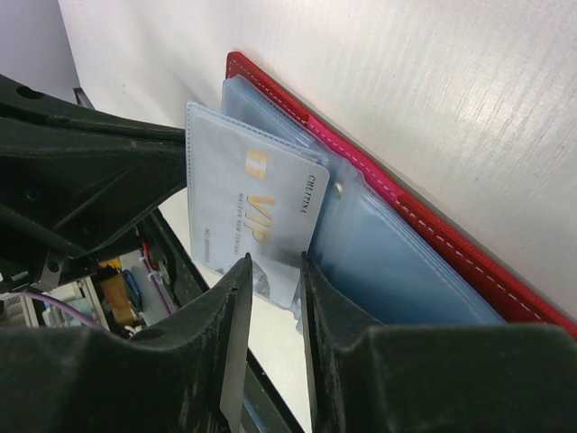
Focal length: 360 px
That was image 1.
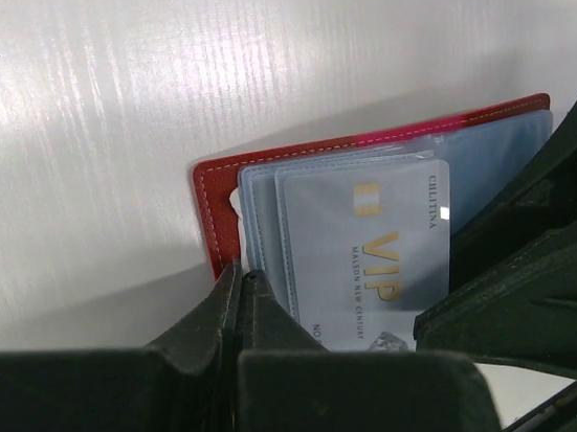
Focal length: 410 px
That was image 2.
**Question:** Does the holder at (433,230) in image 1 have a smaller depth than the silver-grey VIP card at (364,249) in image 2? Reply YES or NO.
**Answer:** YES

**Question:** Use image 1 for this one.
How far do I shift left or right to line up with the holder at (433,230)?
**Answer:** right 4 cm

